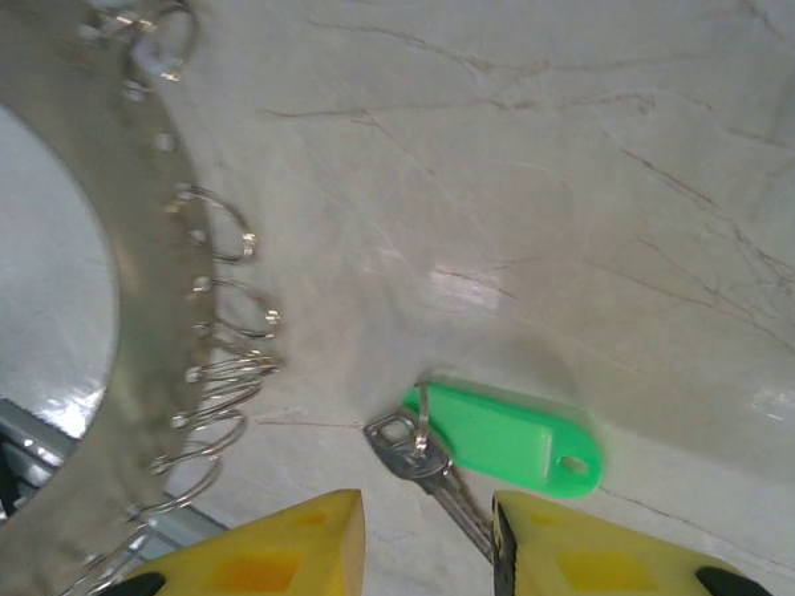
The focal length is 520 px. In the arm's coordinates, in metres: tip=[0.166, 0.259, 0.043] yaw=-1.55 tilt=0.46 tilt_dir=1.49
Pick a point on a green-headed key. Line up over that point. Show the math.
Green-headed key: at (511, 436)
Where the gripper would land: (486, 426)
Gap right in the image ~ 0.006 m
Gap up in the image ~ -0.001 m
Image right, in the arm's axes = (cos(yaw), sin(yaw)) = (cos(-1.55), sin(-1.55)) = (0.021, -1.000)
Image up, in the arm's axes = (-sin(yaw), cos(yaw)) = (1.000, 0.021)
Move = gap right * image right + gap up * image up = 0.006 * (0.021, -1.000) + (-0.001) * (1.000, 0.021) = (-0.001, -0.006) m
Goal = tip + move = (0.166, 0.259) + (-0.001, -0.006) = (0.165, 0.253) m
Length of the move = sqrt((-0.001)**2 + (-0.006)**2) = 0.006 m
Lined up before moving (within 0.02 m)? 0.006 < 0.02, so yes
